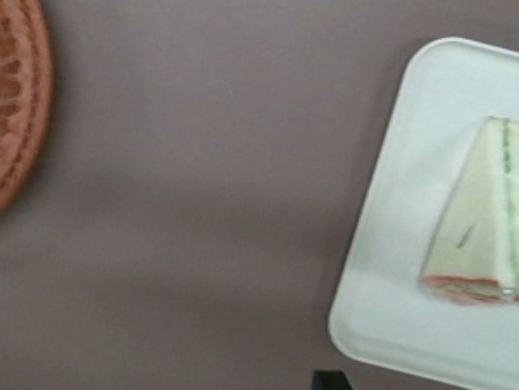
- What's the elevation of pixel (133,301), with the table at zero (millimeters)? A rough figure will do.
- 0 mm
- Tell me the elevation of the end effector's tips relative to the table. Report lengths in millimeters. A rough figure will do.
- 378 mm
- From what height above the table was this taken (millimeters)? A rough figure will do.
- 529 mm
